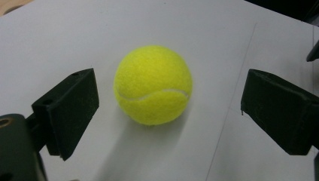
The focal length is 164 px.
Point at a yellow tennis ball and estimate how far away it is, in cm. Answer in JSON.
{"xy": [153, 85], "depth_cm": 11.2}
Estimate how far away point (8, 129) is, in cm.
5.5
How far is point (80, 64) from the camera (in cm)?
18.5
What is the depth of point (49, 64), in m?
0.179
